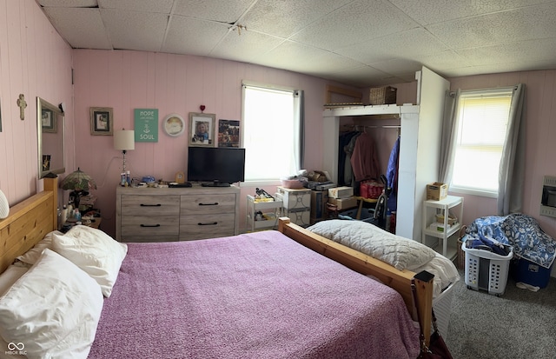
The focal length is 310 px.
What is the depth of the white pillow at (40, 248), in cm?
156.8
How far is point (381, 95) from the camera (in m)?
3.996
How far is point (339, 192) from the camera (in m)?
4.279
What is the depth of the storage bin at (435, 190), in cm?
381.4
